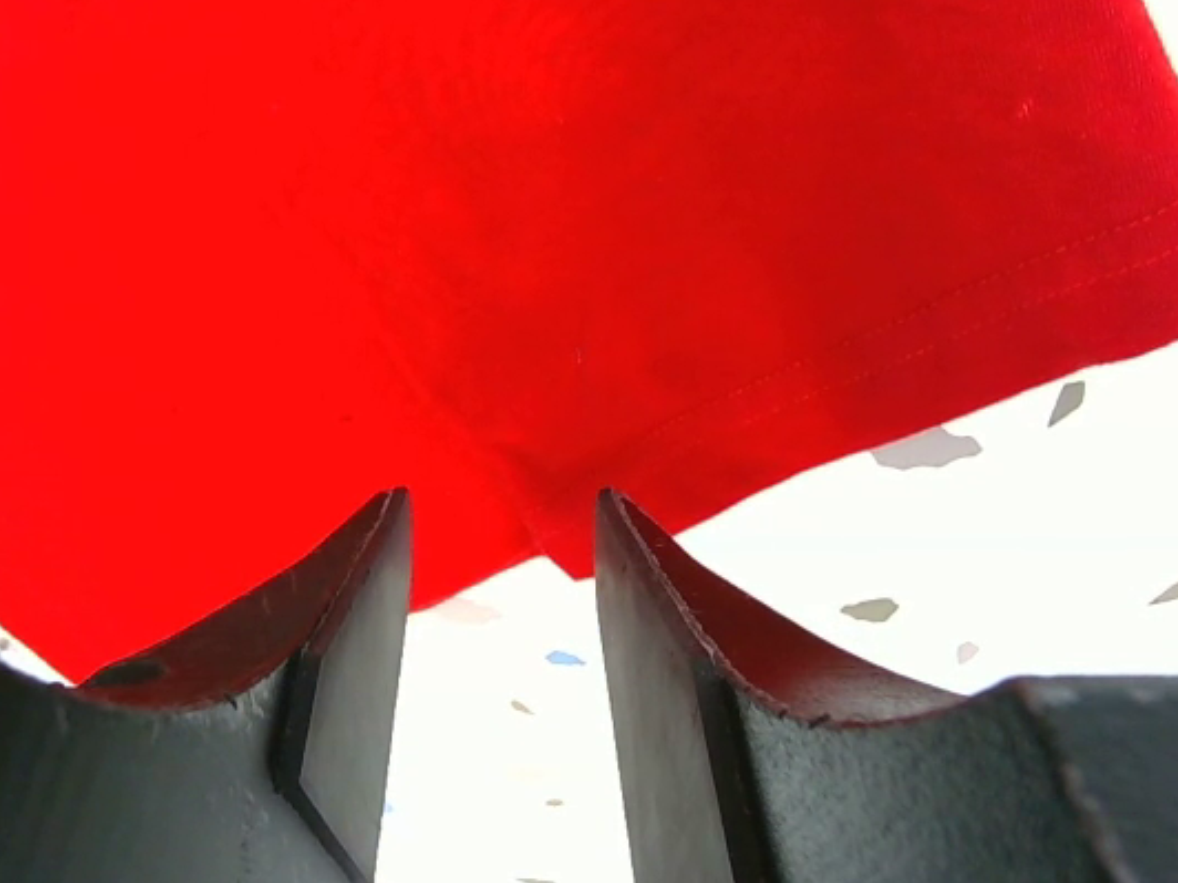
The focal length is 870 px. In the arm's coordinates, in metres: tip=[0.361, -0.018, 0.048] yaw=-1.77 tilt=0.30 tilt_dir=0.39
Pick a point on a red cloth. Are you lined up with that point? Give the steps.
Red cloth: pixel (231, 198)
Going straight down, the gripper lands at: (533, 382)
Error right in the picture ≈ -0.060 m
Error up in the picture ≈ 0.036 m
Picture right, in the arm's axes = (cos(yaw), sin(yaw)) = (cos(-1.77), sin(-1.77)) = (-0.198, -0.980)
Picture up, in the arm's axes = (-sin(yaw), cos(yaw)) = (0.980, -0.198)
Move = error right × picture right + error up × picture up = -0.060 × (-0.198, -0.980) + 0.036 × (0.980, -0.198) = (0.047, 0.052) m
Target = tip + move = (0.361, -0.018) + (0.047, 0.052) = (0.408, 0.034) m
Distance to move = √(0.047² + 0.052²) = 0.070 m
Lined up (within 0.02 m)? 0.070 ≥ 0.02, so no
